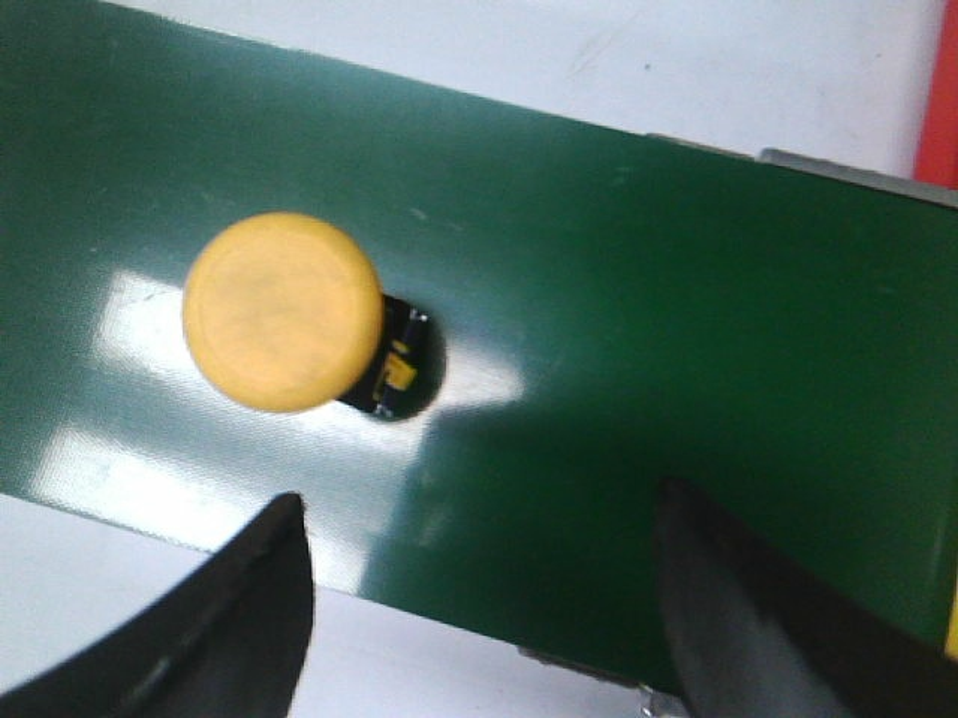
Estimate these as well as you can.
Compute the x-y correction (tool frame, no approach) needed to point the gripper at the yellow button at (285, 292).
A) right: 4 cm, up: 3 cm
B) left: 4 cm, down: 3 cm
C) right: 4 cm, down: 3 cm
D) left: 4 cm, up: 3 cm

D) left: 4 cm, up: 3 cm

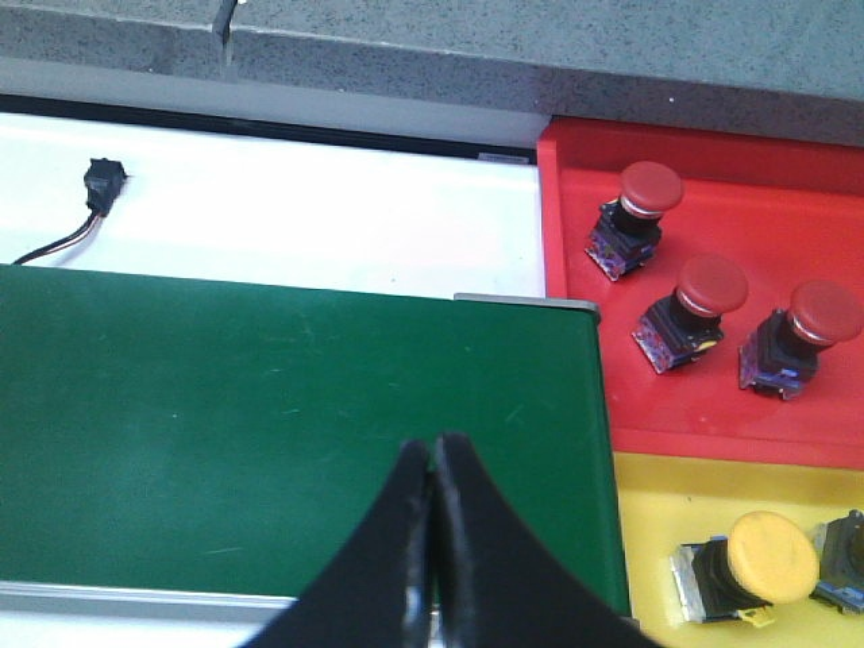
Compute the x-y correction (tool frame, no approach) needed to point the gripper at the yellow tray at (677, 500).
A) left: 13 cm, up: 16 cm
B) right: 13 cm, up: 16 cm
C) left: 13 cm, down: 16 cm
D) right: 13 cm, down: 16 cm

D) right: 13 cm, down: 16 cm

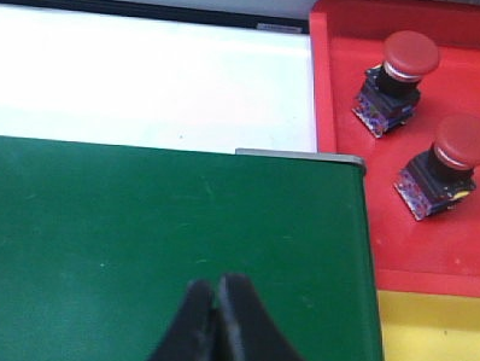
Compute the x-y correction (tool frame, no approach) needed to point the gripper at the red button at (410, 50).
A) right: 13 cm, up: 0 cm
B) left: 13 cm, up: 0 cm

A) right: 13 cm, up: 0 cm

